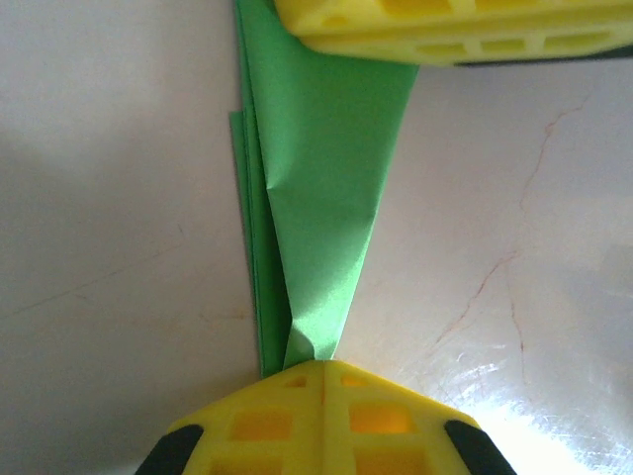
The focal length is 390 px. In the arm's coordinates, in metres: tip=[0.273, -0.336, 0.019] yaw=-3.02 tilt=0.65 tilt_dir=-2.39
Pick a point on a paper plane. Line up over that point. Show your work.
Paper plane: at (316, 169)
Spot straight below the gripper: (319, 378)
Error right in the picture ≈ -0.003 m
Error up in the picture ≈ 0.050 m
Picture right, in the arm's axes = (cos(yaw), sin(yaw)) = (cos(-3.02), sin(-3.02)) = (-0.993, -0.121)
Picture up, in the arm's axes = (-sin(yaw), cos(yaw)) = (0.121, -0.993)
Move = error right × picture right + error up × picture up = -0.003 × (-0.993, -0.121) + 0.050 × (0.121, -0.993) = (0.009, -0.049) m
New position = tip + move = (0.273, -0.336) + (0.009, -0.049) = (0.282, -0.385) m
Distance to move = √(0.009² + (-0.049)²) = 0.050 m
Lined up already (within 0.02 m)? 0.050 ≥ 0.02, so no
